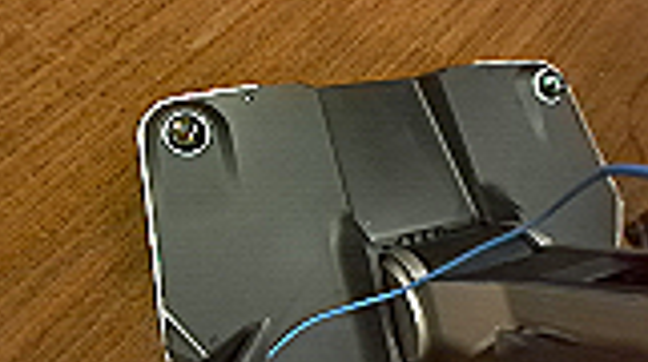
As for the spot at [493, 94] and the spot at [191, 126], the farther away is the spot at [493, 94].
Of the pair the spot at [476, 86] and the spot at [356, 219], the one farther out is the spot at [476, 86].
Going straight from the spot at [501, 118] to the spot at [476, 86] covers 6.1 cm.
